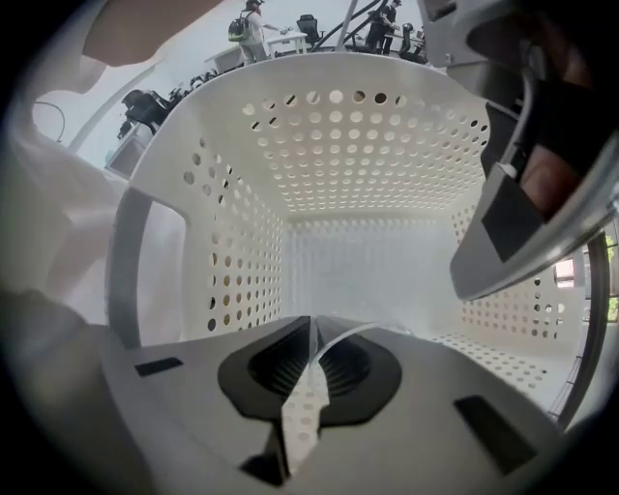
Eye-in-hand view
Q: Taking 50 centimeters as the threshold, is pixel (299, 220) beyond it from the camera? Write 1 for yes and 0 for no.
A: 0
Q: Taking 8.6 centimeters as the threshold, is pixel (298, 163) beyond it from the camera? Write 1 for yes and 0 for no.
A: 1
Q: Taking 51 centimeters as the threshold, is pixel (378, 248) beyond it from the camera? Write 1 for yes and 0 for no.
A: 0
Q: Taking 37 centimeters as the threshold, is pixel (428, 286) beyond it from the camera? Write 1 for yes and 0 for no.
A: 0
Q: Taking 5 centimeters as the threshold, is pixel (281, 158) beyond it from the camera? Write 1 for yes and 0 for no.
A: 1
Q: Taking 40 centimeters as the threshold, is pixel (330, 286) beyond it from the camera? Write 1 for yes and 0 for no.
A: 0
